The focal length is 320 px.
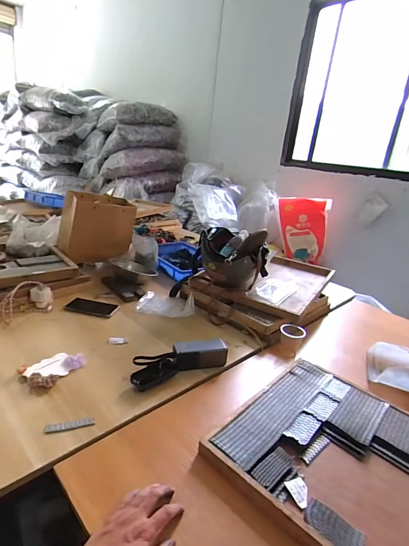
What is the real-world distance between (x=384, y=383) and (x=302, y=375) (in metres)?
0.21

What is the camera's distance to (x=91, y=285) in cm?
114.1

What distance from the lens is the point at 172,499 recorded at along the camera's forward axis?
496 mm

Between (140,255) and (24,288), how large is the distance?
1.509 feet

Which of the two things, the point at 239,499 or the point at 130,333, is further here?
the point at 130,333

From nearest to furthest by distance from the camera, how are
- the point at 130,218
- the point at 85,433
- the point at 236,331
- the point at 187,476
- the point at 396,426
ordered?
the point at 187,476 → the point at 85,433 → the point at 396,426 → the point at 236,331 → the point at 130,218

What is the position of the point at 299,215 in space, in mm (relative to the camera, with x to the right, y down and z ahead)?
(816, -490, 2793)

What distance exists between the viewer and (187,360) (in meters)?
0.77

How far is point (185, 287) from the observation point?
3.739 ft

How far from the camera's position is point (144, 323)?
38.12 inches

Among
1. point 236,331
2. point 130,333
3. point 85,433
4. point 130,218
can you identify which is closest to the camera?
point 85,433

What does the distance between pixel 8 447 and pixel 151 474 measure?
0.24 metres

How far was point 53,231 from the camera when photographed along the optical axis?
130.7cm

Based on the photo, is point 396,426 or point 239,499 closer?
point 239,499

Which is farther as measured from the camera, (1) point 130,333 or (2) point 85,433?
(1) point 130,333

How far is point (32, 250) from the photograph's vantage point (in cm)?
125.3

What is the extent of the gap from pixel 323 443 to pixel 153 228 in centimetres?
143.5

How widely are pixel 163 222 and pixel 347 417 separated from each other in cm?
164.2

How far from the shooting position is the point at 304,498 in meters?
0.51

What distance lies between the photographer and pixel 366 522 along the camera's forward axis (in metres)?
0.49

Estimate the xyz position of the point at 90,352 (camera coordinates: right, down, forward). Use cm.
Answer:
(-28.4, 19.9, 81.0)

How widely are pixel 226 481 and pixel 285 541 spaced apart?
0.11 meters

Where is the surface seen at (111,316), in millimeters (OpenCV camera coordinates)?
(-282, 131, 983)
